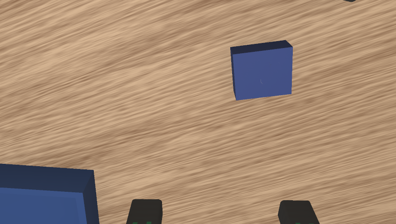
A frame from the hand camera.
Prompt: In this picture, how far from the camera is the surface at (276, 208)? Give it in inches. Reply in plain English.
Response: The range from the camera to the surface at (276, 208) is 9.1 in.

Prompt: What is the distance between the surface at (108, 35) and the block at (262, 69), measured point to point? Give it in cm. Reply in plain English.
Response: The estimated distance from the block at (262, 69) to the surface at (108, 35) is 8.9 cm.

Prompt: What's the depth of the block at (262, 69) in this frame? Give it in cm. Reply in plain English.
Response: The depth of the block at (262, 69) is 15.9 cm.

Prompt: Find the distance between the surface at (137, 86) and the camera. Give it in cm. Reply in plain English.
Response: The camera sees the surface at (137, 86) at a depth of 17.9 cm.

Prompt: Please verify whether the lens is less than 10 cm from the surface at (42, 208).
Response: no

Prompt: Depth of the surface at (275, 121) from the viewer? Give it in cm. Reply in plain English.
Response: The surface at (275, 121) sits 19.1 cm from the camera.

